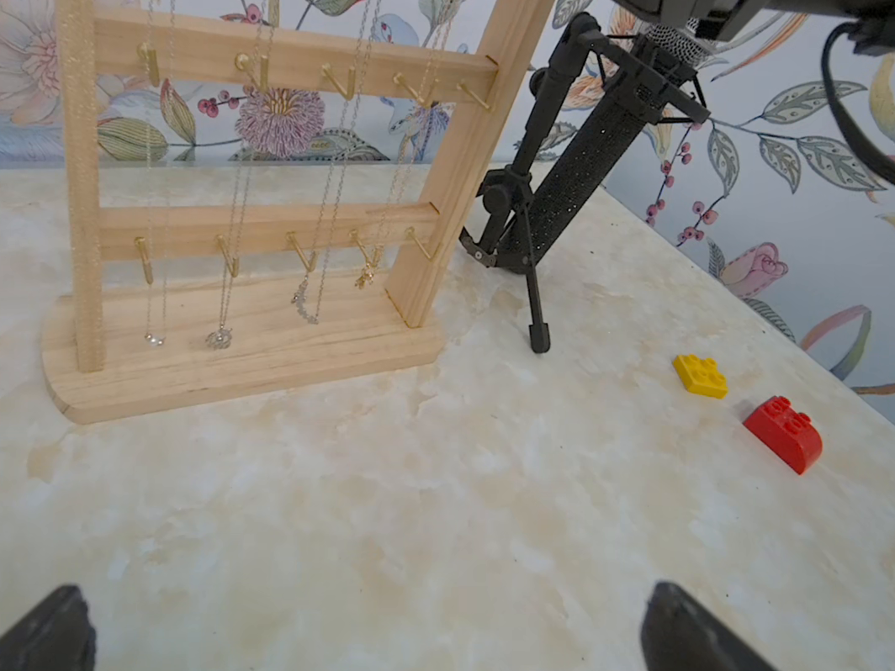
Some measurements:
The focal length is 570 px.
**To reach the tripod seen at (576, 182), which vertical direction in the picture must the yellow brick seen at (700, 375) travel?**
Up.

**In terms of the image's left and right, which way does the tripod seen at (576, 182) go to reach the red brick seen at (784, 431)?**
Right.

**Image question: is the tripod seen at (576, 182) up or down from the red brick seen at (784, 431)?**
Up.

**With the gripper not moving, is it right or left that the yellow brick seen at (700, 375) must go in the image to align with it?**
Left.

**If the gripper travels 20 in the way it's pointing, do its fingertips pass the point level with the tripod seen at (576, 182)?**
Yes.

